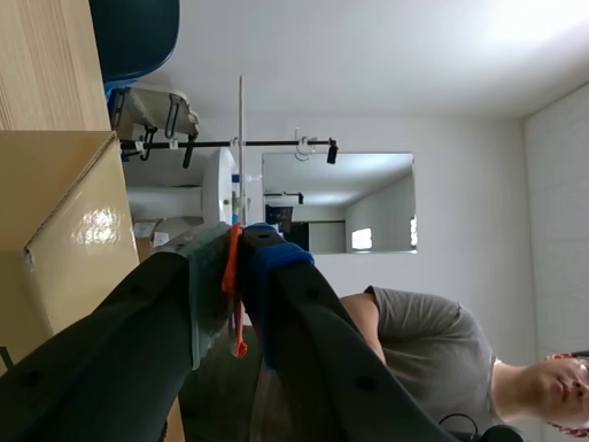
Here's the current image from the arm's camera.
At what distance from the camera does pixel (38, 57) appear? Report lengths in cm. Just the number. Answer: 34.2
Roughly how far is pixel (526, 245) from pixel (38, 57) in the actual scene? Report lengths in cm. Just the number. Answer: 266.1
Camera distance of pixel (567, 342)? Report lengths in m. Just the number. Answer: 2.256
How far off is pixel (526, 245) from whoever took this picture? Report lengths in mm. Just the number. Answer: 2531
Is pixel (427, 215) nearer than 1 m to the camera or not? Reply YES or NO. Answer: NO.
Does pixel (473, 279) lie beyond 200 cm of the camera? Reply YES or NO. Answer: YES.
